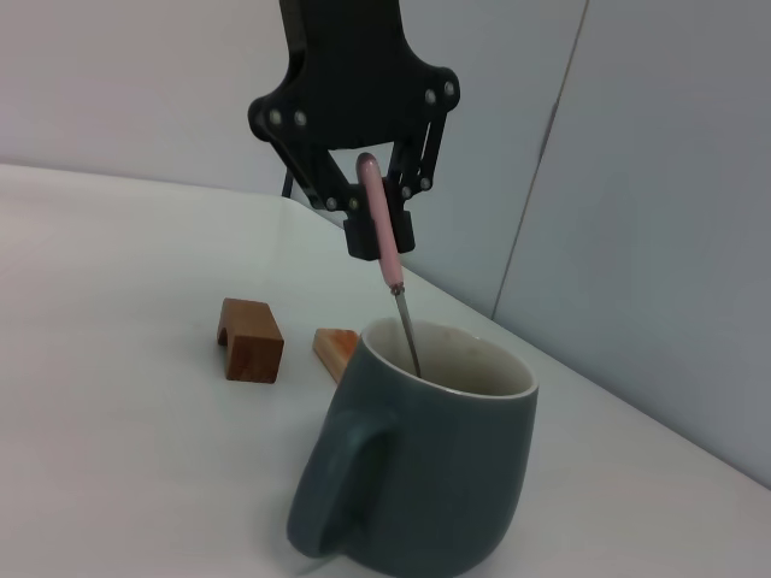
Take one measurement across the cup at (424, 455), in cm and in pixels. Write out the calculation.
True size ≈ 8.6 cm
Edges: (324, 422), (520, 488)
Size in pixels = √((520 − 324)² + (488 − 422)²) = 207 px
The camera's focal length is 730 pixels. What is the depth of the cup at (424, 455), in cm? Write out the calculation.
Depth = focal length × true size / size in pixels = 730 × 8.6 / 207 = 30.3 cm
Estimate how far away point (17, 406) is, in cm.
34.4
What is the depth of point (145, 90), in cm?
81.2
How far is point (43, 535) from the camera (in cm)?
26.9
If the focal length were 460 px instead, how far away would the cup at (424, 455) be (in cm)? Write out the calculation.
Depth = focal length × true size / size in pixels = 460 × 8.6 / 207 = 19.1 cm
